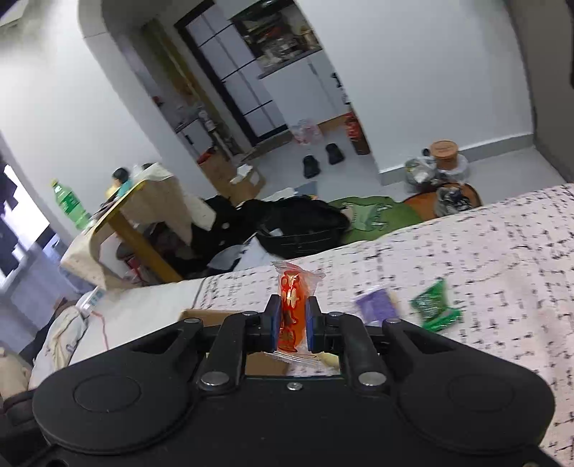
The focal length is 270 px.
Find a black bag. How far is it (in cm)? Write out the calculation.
Pixel: (311, 226)
Endpoints: (256, 235), (346, 216)
Apparent size = sqrt((346 - 256)**2 + (235 - 216)**2) = 92 px
Real size ~ 39.7 cm
Depth = focal length * real size / apparent size = 270 * 39.7 / 92 = 116.5 cm
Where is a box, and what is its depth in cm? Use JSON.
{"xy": [260, 364], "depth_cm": 28.6}
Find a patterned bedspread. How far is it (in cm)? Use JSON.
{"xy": [505, 258], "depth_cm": 24.9}
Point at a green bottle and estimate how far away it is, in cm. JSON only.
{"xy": [66, 200], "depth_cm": 72.0}
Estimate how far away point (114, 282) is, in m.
0.817
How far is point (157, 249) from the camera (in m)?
1.482
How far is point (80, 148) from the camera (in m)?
1.187
